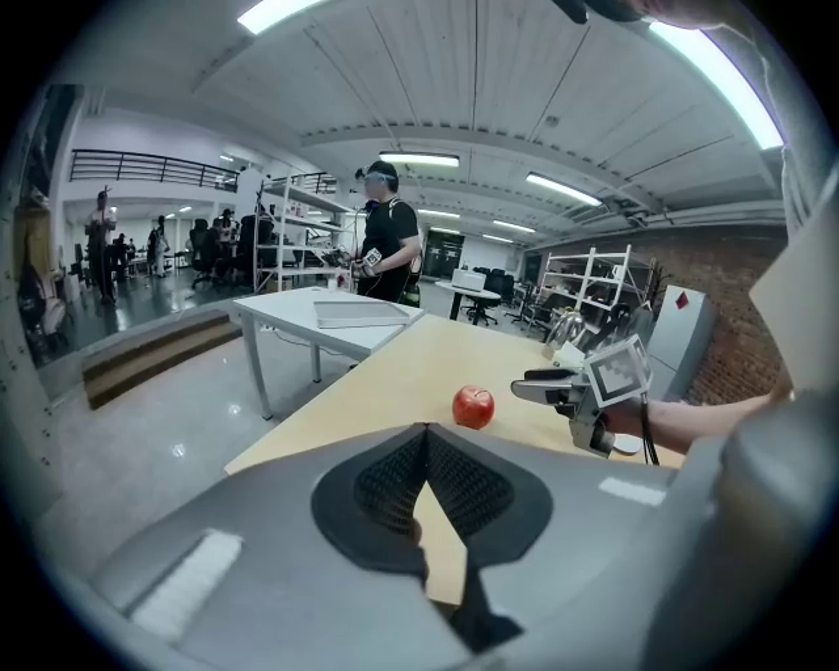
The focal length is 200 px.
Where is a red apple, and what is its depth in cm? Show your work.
Location: (473, 406)
Edges: (452, 407), (494, 407)
Apparent size = 494 - 452 = 42 px
True size: about 7.4 cm
Distance from the camera = focal length * true size / apparent size = 200 * 7.4 / 42 = 35.2 cm
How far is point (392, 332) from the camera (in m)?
0.709
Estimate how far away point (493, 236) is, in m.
5.020
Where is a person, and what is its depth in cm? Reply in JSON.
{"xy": [390, 237], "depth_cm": 116.5}
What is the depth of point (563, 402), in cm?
23.6
